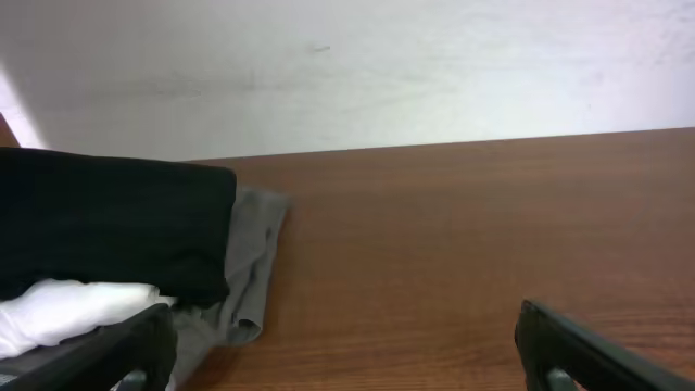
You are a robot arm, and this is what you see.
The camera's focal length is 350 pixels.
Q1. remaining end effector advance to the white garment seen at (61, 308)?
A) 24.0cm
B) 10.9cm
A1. B) 10.9cm

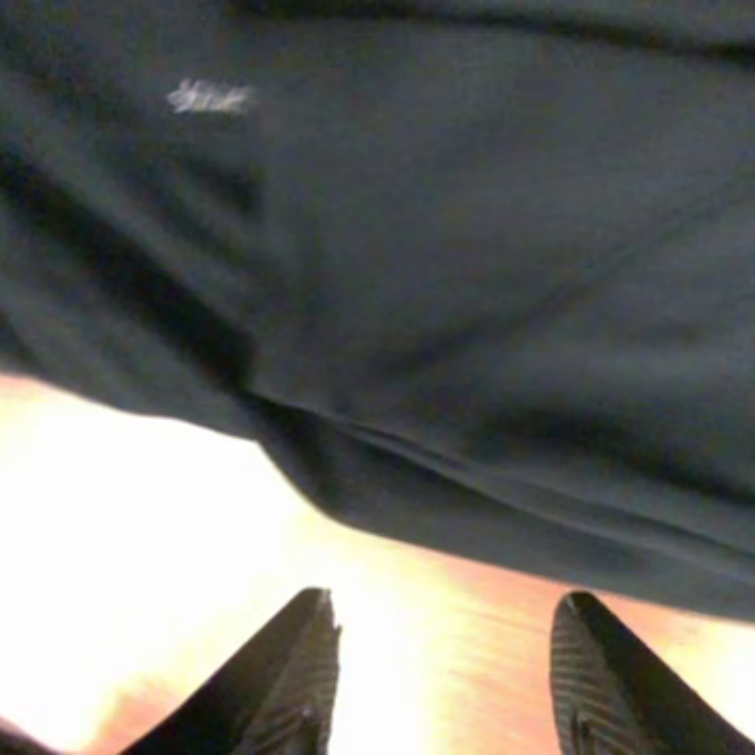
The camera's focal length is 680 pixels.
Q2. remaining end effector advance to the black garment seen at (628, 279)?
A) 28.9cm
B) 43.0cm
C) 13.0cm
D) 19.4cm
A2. C) 13.0cm

